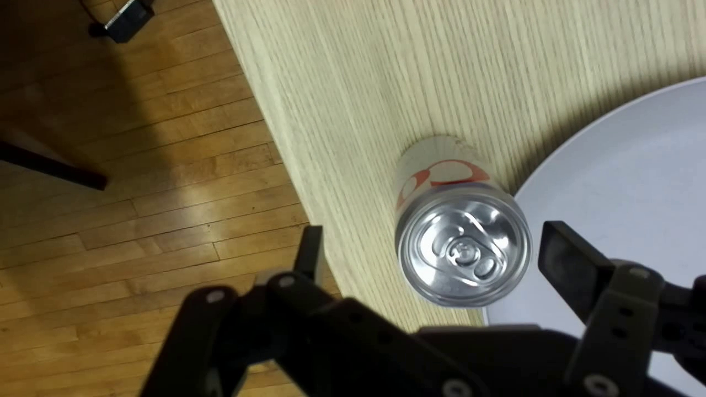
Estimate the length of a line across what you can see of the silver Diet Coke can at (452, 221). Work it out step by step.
Physical size: about 5.1 cm
Endpoints: (396, 222), (525, 220)
Size in the image = sqrt((525 - 396)^2 + (222 - 220)^2) = 129 px
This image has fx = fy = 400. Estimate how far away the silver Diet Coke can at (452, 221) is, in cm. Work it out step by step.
Distance from the camera = focal length * physical size / size in the image = 400 * 5.1 / 129 = 15.8 cm
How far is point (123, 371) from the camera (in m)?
1.397
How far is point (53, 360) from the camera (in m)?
1.413
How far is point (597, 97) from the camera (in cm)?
23.0
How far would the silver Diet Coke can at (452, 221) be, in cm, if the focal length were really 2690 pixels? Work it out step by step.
Distance from the camera = focal length * physical size / size in the image = 2690 * 5.1 / 129 = 106.3 cm
